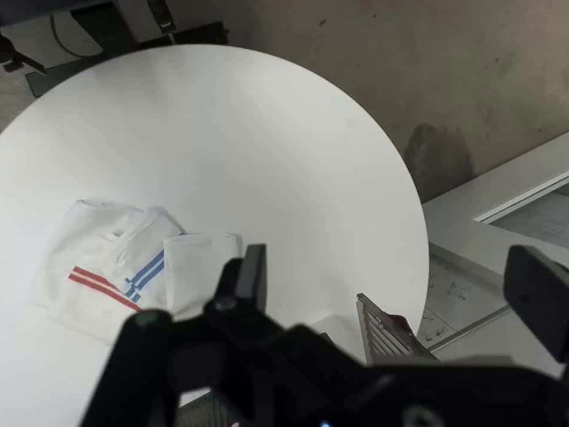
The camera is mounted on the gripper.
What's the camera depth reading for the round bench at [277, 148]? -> About 31.4 in
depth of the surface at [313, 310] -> About 33.9 in
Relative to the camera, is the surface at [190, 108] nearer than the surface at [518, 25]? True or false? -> True
